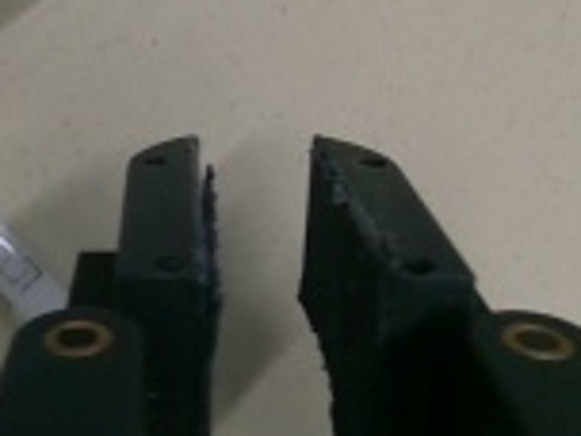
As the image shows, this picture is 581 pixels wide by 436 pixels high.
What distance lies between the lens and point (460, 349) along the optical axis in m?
0.07

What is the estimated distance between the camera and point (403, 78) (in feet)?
0.46

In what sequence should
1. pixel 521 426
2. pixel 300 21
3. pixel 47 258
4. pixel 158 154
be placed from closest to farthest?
pixel 521 426
pixel 158 154
pixel 47 258
pixel 300 21

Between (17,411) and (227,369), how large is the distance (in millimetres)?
62

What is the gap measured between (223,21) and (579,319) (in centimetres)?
7.2

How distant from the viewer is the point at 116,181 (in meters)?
0.12

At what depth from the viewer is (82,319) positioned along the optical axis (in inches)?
2.73

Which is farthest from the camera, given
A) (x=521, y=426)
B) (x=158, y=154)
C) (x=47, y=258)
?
(x=47, y=258)

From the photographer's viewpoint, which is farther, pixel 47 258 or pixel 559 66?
pixel 559 66

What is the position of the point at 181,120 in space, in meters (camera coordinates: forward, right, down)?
(0.128, -0.017, -0.015)

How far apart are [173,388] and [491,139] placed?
83 mm

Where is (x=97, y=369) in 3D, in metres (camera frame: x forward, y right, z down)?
(0.064, -0.015, 0.012)

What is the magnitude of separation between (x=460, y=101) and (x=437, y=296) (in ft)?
0.23

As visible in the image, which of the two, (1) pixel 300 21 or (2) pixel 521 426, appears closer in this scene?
(2) pixel 521 426

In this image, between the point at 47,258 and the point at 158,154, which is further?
the point at 47,258

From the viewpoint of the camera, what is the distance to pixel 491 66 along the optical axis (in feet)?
0.47

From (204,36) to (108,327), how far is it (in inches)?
2.98

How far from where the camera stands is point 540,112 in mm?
143

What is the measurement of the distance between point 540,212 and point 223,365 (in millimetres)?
56

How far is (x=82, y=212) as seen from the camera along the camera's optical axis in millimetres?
120

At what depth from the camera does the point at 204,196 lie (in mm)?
91

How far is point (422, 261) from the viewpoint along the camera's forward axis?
0.08 m

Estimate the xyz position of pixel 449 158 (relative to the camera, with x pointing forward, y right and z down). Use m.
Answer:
(0.136, 0.025, -0.010)
